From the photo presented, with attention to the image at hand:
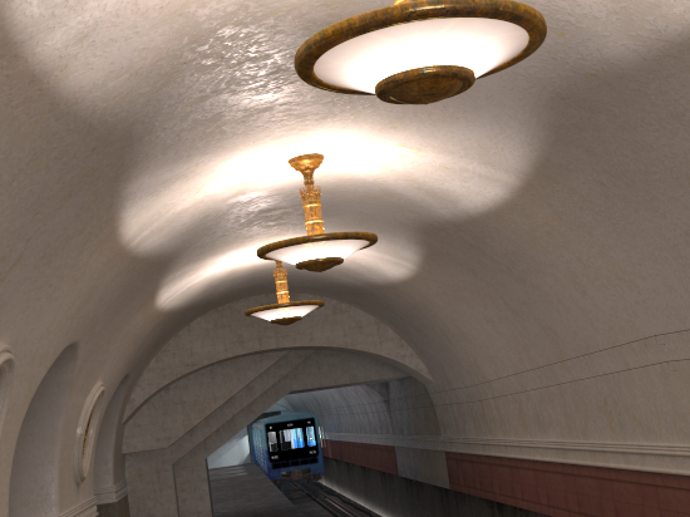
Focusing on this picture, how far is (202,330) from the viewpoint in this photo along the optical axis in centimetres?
1848

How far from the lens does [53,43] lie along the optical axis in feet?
15.4

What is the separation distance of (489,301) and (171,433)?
320 inches

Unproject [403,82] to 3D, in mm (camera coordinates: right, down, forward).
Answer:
(224, -673, 4282)

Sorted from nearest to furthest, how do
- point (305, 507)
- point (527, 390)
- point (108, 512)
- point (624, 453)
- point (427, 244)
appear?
point (624, 453)
point (427, 244)
point (527, 390)
point (108, 512)
point (305, 507)

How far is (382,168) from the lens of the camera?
977 cm

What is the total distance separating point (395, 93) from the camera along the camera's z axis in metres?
4.39

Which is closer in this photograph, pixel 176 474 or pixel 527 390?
pixel 527 390

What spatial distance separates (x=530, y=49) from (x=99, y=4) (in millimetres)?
1778

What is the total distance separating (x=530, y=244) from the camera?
404 inches

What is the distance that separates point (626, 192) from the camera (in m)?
7.89

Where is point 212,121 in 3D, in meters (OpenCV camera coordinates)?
(-0.86, -0.90, 7.35)

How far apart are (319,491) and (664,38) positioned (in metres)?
35.4

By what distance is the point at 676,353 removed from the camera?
892 cm

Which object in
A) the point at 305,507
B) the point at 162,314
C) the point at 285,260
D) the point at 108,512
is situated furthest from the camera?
the point at 305,507

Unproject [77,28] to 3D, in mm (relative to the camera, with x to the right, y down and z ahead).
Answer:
(-1119, -961, 4741)

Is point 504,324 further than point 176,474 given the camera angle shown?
No

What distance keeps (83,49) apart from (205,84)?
158cm

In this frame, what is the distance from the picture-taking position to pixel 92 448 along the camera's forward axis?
13738 mm

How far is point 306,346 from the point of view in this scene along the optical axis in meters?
18.8

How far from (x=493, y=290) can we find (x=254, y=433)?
4277cm

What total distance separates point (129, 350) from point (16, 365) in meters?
6.51

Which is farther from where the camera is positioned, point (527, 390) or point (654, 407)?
point (527, 390)
